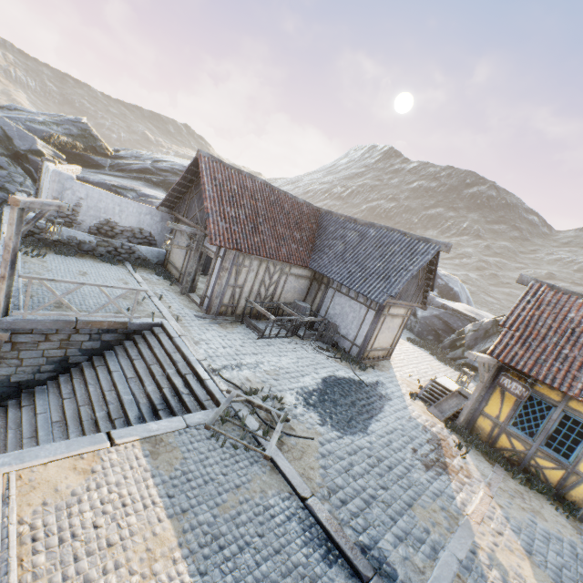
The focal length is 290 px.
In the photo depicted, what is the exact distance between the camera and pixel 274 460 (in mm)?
5965

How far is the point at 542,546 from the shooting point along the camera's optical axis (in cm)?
647

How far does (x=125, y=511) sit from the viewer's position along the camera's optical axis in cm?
421

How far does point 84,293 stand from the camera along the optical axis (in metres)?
9.89

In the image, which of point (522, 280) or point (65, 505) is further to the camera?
point (522, 280)

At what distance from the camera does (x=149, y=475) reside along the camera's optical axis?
4.84 metres

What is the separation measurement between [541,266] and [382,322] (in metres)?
81.6

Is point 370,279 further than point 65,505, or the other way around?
point 370,279

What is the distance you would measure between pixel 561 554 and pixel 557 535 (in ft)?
2.15

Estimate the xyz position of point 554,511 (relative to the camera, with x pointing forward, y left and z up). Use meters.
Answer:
(7.82, -7.05, -5.90)

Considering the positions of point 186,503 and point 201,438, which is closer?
point 186,503

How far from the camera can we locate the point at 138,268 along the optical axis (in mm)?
14320

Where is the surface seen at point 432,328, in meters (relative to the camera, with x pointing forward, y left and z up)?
(22.44, -10.83, -2.84)

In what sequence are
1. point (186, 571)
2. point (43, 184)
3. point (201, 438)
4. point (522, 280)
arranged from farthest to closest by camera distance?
point (43, 184), point (522, 280), point (201, 438), point (186, 571)

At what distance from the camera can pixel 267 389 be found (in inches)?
331

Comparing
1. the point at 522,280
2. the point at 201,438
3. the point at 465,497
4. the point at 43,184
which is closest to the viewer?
the point at 201,438

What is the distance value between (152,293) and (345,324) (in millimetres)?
8448

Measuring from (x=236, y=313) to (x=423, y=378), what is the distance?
9410 mm

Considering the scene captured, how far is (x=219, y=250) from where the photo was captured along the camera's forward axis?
11.7 metres

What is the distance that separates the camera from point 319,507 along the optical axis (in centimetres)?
530

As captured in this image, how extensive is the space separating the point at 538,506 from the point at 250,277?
11.4 metres

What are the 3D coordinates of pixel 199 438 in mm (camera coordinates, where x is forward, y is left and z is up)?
(5914, 1876, -2985)

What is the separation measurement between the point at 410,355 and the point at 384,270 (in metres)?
7.07
